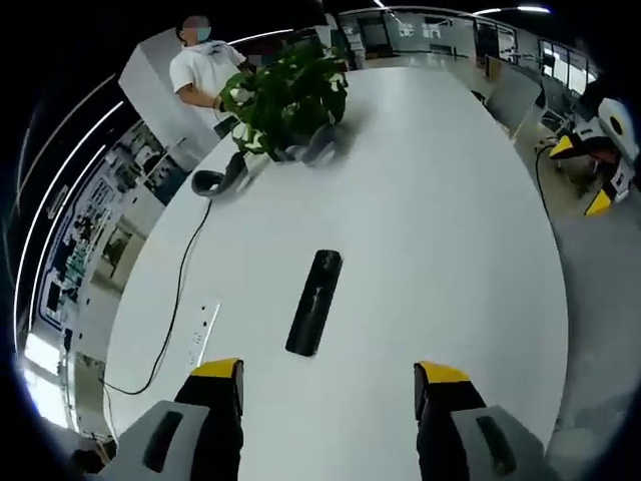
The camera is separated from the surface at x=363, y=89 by 69.0 centimeters.
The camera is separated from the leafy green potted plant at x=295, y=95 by 36.8 centimeters.
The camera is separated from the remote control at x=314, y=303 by 27.5 centimeters.
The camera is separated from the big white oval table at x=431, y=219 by 29.5 centimeters.
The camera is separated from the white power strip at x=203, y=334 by 30.7 centimeters.
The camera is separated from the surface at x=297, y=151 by 47.2 centimeters.
